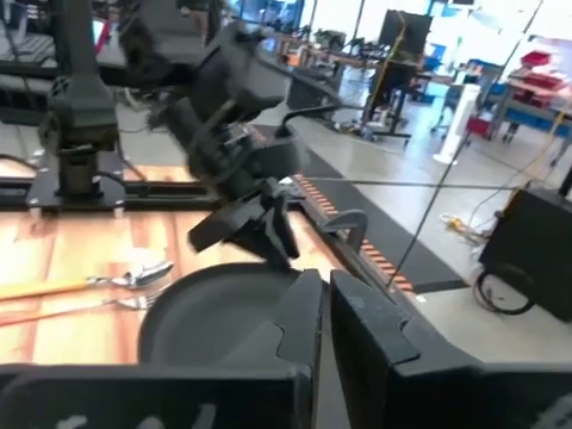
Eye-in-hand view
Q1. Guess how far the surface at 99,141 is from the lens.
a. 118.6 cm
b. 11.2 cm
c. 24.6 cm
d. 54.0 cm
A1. d

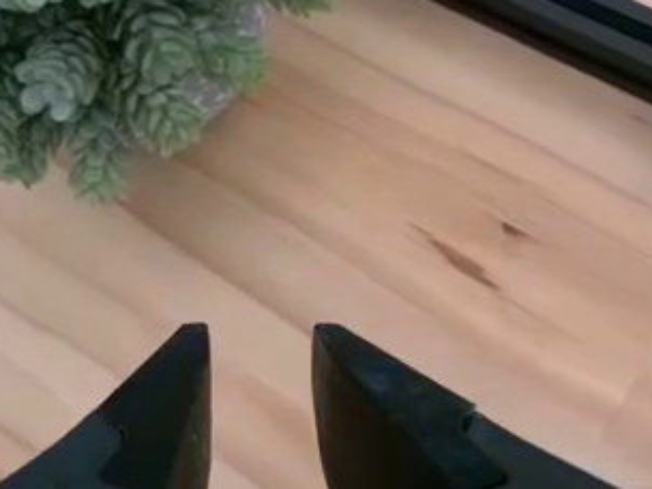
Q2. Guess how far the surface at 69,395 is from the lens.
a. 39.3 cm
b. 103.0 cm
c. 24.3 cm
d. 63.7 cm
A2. c

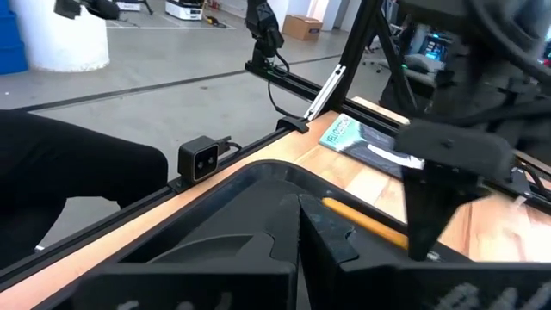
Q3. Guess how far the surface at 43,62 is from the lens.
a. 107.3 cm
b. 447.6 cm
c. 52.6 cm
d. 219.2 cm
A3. d

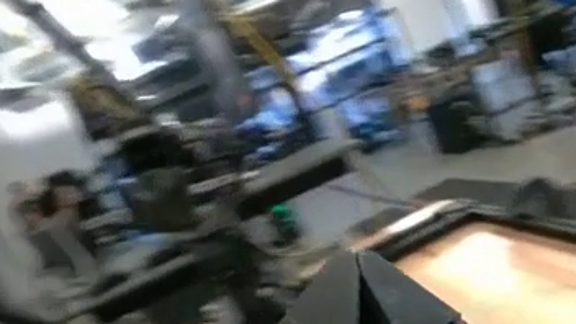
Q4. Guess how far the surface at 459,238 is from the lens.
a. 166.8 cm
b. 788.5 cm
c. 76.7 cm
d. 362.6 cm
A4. c

